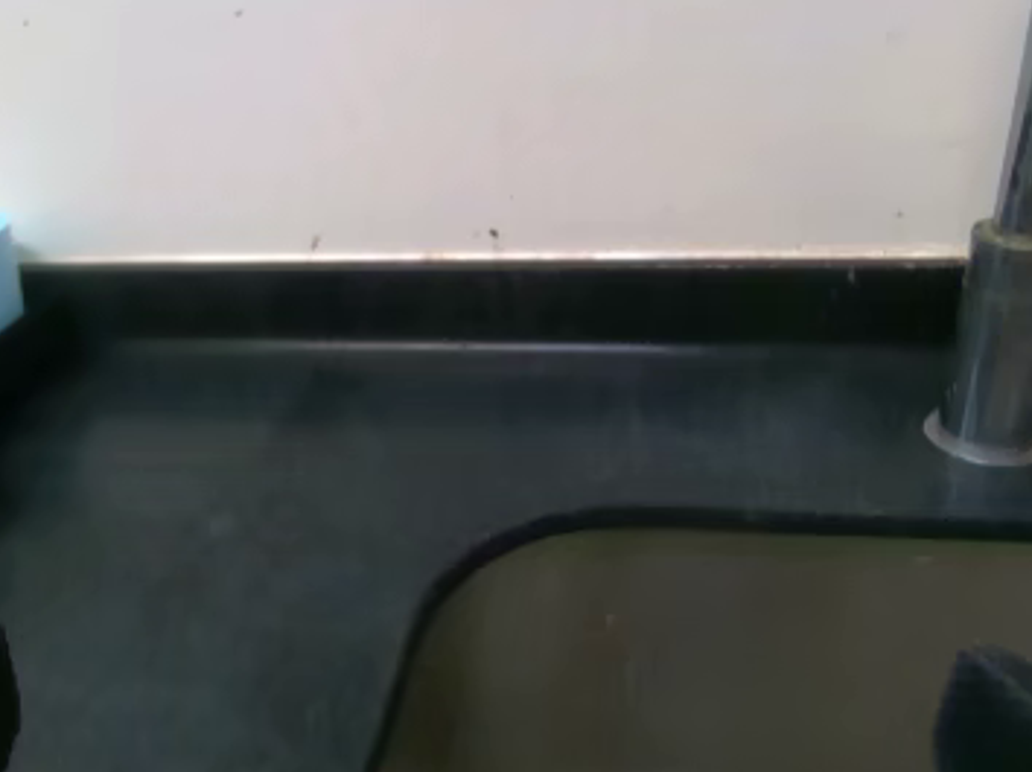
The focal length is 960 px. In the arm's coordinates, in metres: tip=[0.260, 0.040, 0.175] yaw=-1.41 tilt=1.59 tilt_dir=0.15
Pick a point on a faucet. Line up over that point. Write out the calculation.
Faucet: pixel (1030, 202)
Spot straight below the gripper: below the picture
Offset right in the picture ≈ 0.191 m
Offset up in the picture ≈ 0.263 m
Picture right, in the arm's axes = (cos(yaw), sin(yaw)) = (cos(-1.41), sin(-1.41)) = (0.160, -0.987)
Picture up, in the arm's axes = (-sin(yaw), cos(yaw)) = (0.987, 0.160)
Move = offset right × picture right + offset up × picture up = 0.191 × (0.160, -0.987) + 0.263 × (0.987, 0.160) = (0.290, -0.146) m
Target = tip + move = (0.260, 0.040) + (0.290, -0.146) = (0.550, -0.106) m
Distance to move = √(0.290² + (-0.146)²) = 0.325 m
Lined up before the move (within 0.02 m)? 0.325 ≥ 0.02, so no
